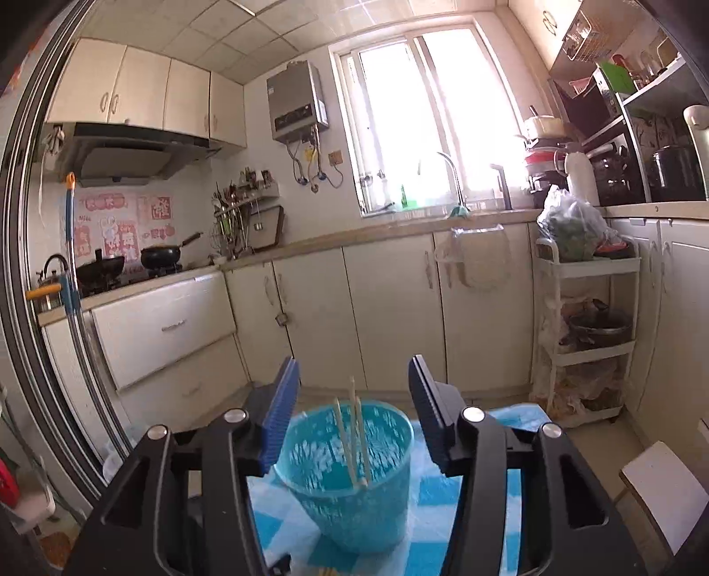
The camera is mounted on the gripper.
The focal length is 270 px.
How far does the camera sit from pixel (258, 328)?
Roughly 1.35 m.

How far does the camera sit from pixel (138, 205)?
Roughly 1.29 m.

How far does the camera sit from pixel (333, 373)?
Roughly 1.26 m.

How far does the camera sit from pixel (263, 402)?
Roughly 0.09 m.

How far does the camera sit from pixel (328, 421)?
Roughly 0.28 m.

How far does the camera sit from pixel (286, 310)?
Roughly 1.26 m.

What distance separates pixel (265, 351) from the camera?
Roughly 1.37 m.

